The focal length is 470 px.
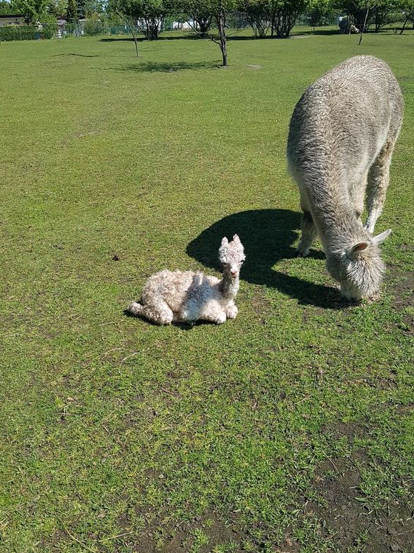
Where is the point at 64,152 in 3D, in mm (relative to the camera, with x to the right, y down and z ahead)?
(-3654, -3178, 12330)

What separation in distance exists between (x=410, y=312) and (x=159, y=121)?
11.8 meters

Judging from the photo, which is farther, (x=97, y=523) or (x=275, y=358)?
(x=275, y=358)

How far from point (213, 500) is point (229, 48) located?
43.4m

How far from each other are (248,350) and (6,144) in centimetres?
1103

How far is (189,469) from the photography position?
3844 mm

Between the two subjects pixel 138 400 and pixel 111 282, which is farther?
pixel 111 282

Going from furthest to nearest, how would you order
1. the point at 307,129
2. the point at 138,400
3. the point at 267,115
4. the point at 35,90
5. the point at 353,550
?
the point at 35,90 > the point at 267,115 > the point at 307,129 > the point at 138,400 > the point at 353,550

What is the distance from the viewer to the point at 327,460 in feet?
12.7

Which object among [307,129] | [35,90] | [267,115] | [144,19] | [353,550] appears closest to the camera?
[353,550]

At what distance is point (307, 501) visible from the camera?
3563mm

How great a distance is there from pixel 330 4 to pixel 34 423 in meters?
77.6

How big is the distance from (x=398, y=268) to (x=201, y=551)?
15.3ft

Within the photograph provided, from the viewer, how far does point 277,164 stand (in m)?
11.0

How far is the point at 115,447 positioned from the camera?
407cm

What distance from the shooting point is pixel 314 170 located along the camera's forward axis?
18.8 ft

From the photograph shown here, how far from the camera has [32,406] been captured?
455 centimetres

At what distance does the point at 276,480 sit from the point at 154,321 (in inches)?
93.7

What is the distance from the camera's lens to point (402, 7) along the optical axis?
62.0 m

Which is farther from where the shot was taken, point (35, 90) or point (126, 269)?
point (35, 90)

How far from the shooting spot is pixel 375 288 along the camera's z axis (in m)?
5.40

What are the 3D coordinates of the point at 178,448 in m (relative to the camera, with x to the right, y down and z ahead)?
(-0.24, 1.45, 4.02)

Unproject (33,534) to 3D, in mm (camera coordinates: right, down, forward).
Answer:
(-1233, 1839, 3453)
